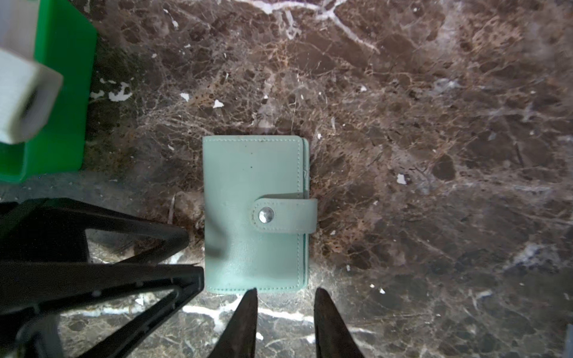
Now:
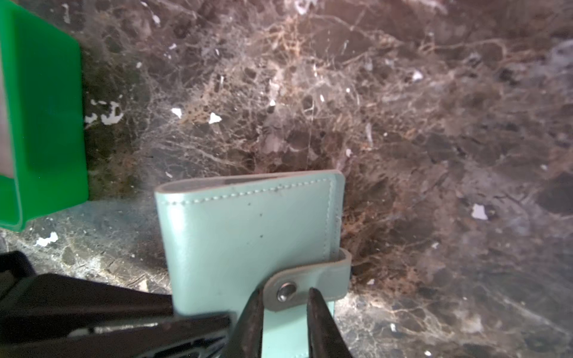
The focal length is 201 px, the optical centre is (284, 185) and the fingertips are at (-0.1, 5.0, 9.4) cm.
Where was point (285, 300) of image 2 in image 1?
[267, 222]
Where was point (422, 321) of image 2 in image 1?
[368, 260]
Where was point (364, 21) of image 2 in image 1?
[331, 50]
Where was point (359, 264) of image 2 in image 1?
[325, 219]
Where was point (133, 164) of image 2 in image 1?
[136, 137]
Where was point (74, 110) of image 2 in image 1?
[82, 86]
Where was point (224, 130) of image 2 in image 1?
[225, 114]
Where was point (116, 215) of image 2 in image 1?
[110, 184]
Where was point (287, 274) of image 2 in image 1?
[269, 201]
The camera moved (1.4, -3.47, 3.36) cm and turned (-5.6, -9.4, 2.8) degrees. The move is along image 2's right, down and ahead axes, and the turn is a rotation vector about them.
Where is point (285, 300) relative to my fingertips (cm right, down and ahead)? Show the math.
Match in image 1: (267, 222)
Lens distortion: small
Corrected for the turn = (267, 222) rotated by (5.6, 9.4, -2.8) degrees = (301, 202)
Shift in y = 202 − 300 = -98 px
Pixels from centre = 202 − 185 = 17 px
Depth = (focal length × move down − pixels from centre × move ahead) ÷ shift = (201 × (-3.47) − 17 × 3.36) ÷ (-98) = (-697.47 − 57.12) ÷ (-98) = -754.59 ÷ (-98) = 7.7 cm
Right of the camera ≈ 0.0 cm
Down from the camera ≈ 4.1 cm
Offset = (right, down, depth) − fingertips = (0.0, 4.1, 7.7) − (-0.1, 5.0, 9.4) = (0.1, -0.9, -1.7) cm
Between the fingers? maybe
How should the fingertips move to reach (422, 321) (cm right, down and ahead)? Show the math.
Match in image 1: (368, 260)
Lens distortion: small
Corrected for the turn = (368, 260) rotated by (5.6, 9.4, -2.8) degrees = (410, 239)
Shift in y = 239 − 321 = -82 px
Pixels from centre = 239 − 185 = 54 px
Depth = (focal length × move down − pixels from centre × move ahead) ÷ shift = (201 × (-3.47) − 54 × 3.36) ÷ (-82) = (-697.47 − 181.44) ÷ (-82) = -878.91 ÷ (-82) = 10.7 cm
Right of the camera ≈ 7.4 cm
Down from the camera ≈ 6.8 cm
Offset = (right, down, depth) − fingertips = (7.4, 6.8, 10.7) − (-0.1, 5.0, 9.4) = (7.5, 1.8, 1.3) cm
Between the fingers? no
